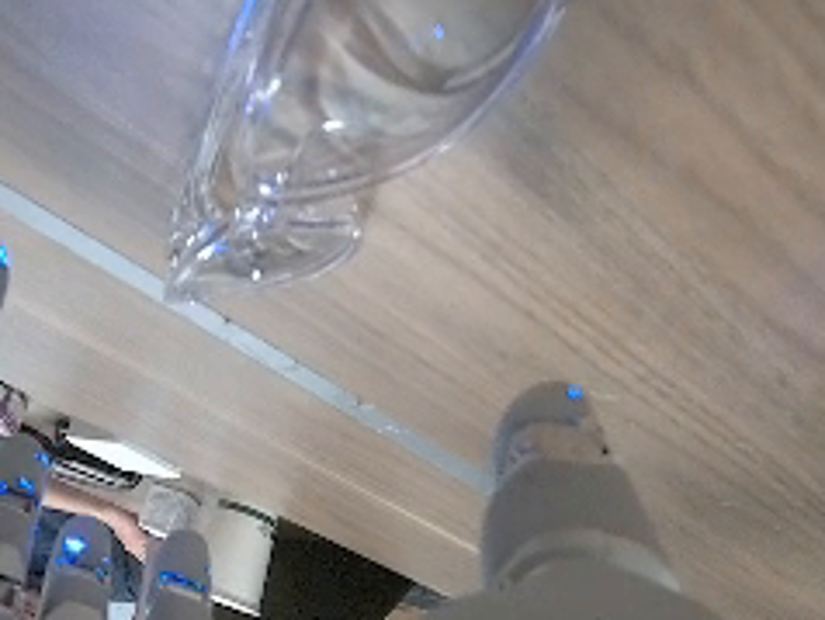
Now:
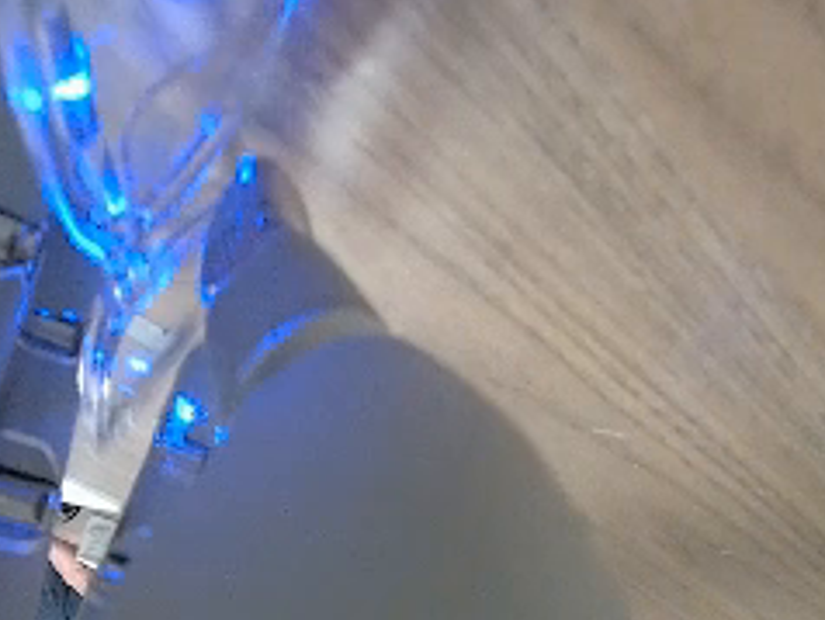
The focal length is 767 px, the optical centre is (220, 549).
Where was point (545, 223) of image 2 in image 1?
[523, 226]
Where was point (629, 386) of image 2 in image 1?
[612, 355]
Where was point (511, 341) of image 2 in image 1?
[510, 319]
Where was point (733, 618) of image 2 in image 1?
[745, 567]
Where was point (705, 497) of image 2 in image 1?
[696, 451]
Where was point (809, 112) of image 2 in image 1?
[705, 147]
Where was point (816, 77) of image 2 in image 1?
[704, 124]
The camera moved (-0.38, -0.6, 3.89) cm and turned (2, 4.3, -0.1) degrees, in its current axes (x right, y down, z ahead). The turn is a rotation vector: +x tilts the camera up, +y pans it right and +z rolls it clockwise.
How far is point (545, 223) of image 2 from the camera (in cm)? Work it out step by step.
Same point in image 1: (523, 226)
Lens distortion: small, but non-square pixels can throw off triangulation
Depth ≈ 13.4 cm
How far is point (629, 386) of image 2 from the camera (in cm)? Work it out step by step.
Same point in image 1: (612, 355)
Lens distortion: small, but non-square pixels can throw off triangulation
Depth ≈ 17.3 cm
